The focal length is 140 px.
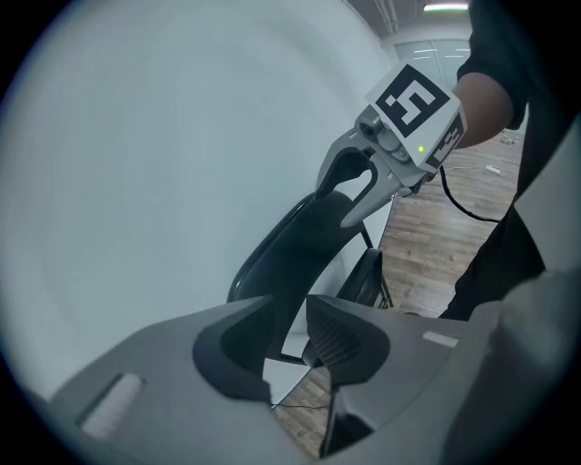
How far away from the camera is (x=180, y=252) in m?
0.169

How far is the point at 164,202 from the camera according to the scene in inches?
5.65

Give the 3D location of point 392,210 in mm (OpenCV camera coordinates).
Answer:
(1061, -191, 1202)

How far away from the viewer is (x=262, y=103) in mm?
195

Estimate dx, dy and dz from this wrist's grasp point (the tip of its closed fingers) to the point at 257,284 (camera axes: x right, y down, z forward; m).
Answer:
(-0.065, 0.048, 0.125)

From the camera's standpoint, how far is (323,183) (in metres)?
0.197

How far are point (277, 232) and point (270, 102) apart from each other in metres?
0.252

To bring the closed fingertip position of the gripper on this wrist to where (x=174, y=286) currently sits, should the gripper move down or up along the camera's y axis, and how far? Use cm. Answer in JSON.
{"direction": "down", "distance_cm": 3.6}

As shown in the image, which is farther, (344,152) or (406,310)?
(406,310)

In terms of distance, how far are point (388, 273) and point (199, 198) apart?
115.9 centimetres

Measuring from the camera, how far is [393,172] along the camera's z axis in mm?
122

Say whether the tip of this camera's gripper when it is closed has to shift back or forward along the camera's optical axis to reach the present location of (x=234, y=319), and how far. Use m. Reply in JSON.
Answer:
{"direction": "back", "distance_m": 0.049}

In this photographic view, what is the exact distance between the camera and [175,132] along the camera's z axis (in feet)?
0.421

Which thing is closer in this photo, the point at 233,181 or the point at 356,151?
the point at 356,151

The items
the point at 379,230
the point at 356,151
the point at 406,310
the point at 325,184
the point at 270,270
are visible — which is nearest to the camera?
the point at 356,151

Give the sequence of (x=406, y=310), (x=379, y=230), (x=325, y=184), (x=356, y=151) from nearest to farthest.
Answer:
(x=356, y=151)
(x=325, y=184)
(x=406, y=310)
(x=379, y=230)

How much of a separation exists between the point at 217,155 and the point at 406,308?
115.9 centimetres

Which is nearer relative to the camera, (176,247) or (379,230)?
(176,247)

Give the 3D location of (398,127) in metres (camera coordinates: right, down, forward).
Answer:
(0.100, -0.093, 0.088)

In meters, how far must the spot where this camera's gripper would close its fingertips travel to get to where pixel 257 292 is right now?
0.155

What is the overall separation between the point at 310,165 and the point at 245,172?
0.163m

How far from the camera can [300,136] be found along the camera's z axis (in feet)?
0.881

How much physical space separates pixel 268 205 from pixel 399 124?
227mm

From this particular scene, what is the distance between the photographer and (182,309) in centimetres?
17.6

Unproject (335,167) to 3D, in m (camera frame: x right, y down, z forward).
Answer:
(0.068, -0.089, 0.184)

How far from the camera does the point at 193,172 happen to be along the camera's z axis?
0.527ft

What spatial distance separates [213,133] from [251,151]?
6.6 centimetres
